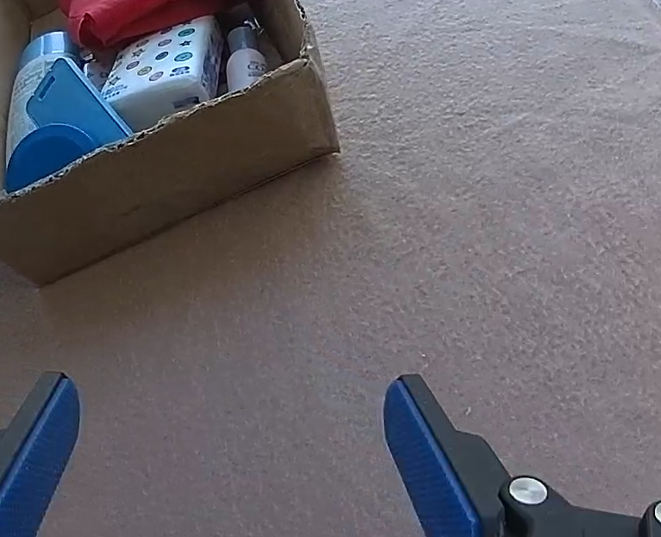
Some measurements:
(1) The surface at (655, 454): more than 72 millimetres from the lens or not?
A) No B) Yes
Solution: B
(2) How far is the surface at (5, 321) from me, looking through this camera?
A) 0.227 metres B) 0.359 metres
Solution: A
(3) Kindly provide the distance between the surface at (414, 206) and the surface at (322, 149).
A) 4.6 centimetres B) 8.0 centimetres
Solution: A
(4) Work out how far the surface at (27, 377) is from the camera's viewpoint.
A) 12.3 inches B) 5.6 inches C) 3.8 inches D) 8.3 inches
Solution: D
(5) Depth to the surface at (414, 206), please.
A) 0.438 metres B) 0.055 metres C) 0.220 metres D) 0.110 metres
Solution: C
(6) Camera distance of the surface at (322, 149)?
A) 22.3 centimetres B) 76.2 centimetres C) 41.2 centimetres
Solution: A
